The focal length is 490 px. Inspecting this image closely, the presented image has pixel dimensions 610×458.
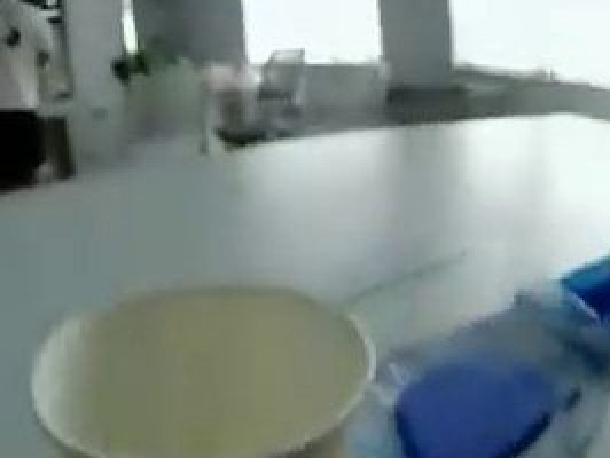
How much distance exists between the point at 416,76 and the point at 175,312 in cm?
305.2

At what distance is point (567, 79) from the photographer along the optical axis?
2.114 meters

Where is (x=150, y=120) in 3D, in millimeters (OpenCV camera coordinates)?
(-643, -472, 1962)

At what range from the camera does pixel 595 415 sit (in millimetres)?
229

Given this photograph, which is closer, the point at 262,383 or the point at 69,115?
the point at 262,383

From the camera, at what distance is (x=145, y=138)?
1.978 meters

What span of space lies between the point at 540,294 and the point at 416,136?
83.4cm

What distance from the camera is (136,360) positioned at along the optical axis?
113 millimetres

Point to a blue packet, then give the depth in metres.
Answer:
(608, 287), 0.315 metres

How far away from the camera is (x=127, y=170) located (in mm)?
823

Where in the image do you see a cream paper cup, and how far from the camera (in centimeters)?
(202,436), 12.2 centimeters

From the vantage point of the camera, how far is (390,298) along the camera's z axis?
37.6cm

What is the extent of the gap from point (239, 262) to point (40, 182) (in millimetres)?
2229

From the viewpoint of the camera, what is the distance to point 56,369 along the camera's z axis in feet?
0.303

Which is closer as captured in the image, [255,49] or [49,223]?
[49,223]

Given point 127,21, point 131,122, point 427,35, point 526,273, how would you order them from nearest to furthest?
point 526,273, point 131,122, point 427,35, point 127,21

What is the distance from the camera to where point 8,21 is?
1.904 metres

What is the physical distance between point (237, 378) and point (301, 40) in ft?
12.917

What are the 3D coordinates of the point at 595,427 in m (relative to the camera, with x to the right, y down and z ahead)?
(0.172, 0.105, 0.225)
